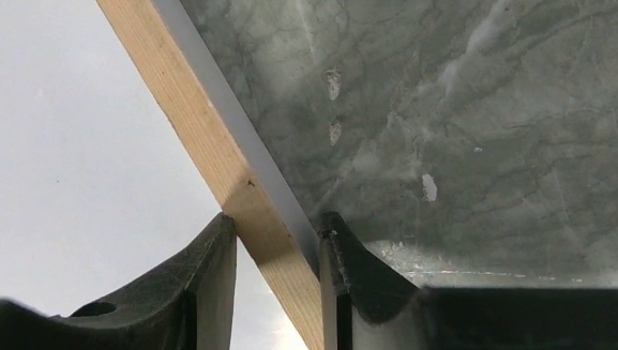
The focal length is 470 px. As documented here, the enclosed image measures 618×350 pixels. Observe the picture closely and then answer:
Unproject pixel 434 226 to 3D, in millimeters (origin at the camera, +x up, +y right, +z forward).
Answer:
(-15, 36, 136)

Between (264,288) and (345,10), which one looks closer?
(345,10)

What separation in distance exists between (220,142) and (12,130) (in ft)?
0.392

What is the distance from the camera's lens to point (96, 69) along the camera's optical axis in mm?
173

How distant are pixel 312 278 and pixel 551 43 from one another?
0.300 feet

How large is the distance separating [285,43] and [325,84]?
1.7 cm

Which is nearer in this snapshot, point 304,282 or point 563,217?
point 563,217

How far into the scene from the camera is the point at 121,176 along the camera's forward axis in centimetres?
18.9

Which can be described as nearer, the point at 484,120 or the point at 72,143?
the point at 484,120

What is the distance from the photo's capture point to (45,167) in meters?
0.202

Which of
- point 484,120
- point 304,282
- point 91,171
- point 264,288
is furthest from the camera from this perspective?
point 91,171

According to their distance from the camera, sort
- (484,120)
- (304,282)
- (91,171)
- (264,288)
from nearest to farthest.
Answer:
1. (484,120)
2. (304,282)
3. (264,288)
4. (91,171)

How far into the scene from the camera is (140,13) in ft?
0.457

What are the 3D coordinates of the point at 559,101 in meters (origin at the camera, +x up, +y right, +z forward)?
(0.017, 0.058, 0.107)

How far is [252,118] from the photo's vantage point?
0.498 feet

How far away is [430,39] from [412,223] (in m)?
0.054

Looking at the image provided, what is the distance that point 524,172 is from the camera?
0.118 m

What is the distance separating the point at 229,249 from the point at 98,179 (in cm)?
11.1

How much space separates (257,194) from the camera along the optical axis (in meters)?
0.143

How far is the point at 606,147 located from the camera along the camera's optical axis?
0.349 feet

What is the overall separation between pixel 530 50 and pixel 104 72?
145mm

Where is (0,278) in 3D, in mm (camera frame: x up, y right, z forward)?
(-54, -161, 239)

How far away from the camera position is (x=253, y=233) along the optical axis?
0.148 metres
